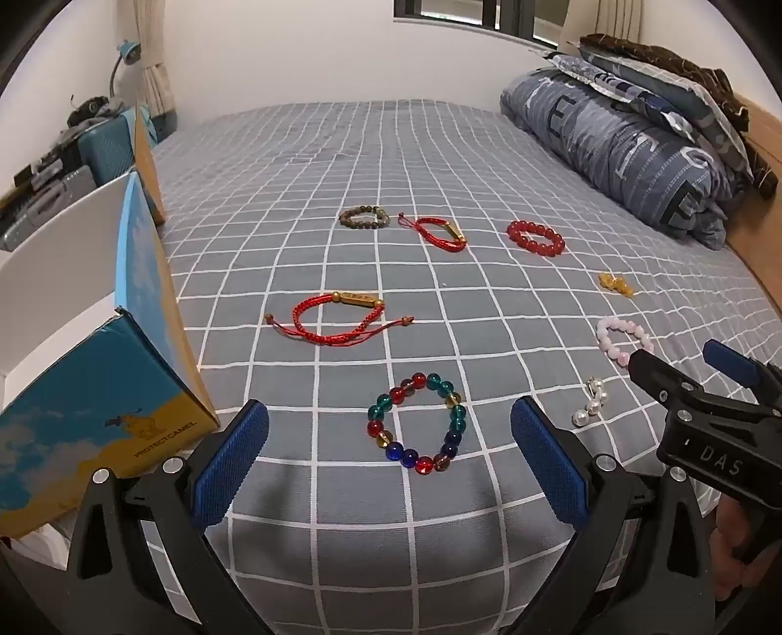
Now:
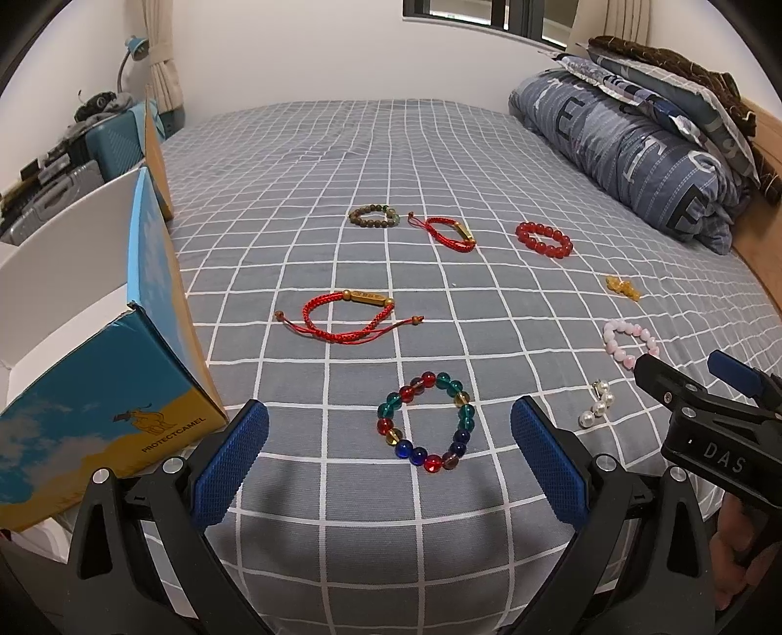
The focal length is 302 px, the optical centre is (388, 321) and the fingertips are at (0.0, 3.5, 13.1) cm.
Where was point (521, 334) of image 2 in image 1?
[513, 333]
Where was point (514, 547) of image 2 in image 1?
[509, 548]
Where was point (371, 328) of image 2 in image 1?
[361, 330]
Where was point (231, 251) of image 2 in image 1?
[222, 255]
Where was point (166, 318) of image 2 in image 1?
[154, 323]
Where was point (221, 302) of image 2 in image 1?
[212, 306]
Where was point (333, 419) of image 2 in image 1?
[323, 421]
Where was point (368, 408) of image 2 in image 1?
[358, 410]
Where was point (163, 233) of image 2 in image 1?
[153, 238]
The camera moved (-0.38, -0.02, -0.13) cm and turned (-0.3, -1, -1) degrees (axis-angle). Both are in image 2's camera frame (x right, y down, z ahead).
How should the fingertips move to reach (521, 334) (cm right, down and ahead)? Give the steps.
Match in image 1: (513, 333)
Lens distortion: small
Corrected for the turn = (513, 333) rotated by (0.3, 1, 1) degrees = (519, 334)
Shift in x = 519 − 521 = -2 px, too small to triangulate
Depth by eye ≈ 23.0 cm
Right of the camera ≈ 10.9 cm
Down from the camera ≈ 1.1 cm
Offset = (right, down, depth) − fingertips = (10.9, 1.1, 23.0) − (0.0, 3.5, 13.1) = (10.9, -2.4, 9.9) cm
Between the fingers? no
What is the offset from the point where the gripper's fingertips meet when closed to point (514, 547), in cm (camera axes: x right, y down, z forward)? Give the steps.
Match in image 1: (509, 548)
Lens distortion: too large to triangulate
Depth by eye ≈ 11.7 cm
Right of the camera ≈ 6.8 cm
Down from the camera ≈ 12.2 cm
Offset = (right, down, depth) − fingertips = (6.8, 12.2, 11.7) − (0.0, 3.5, 13.1) = (6.8, 8.7, -1.4) cm
Between the fingers? no
